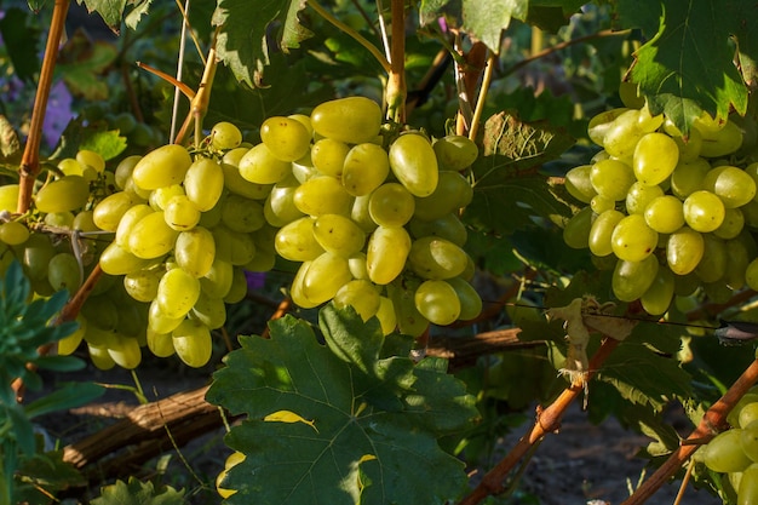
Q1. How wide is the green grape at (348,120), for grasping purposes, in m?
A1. Around 0.019 meters across.

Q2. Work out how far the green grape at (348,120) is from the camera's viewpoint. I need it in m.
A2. I'd estimate 0.585 meters.

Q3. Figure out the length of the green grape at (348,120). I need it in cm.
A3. Estimated 2.9 centimeters.

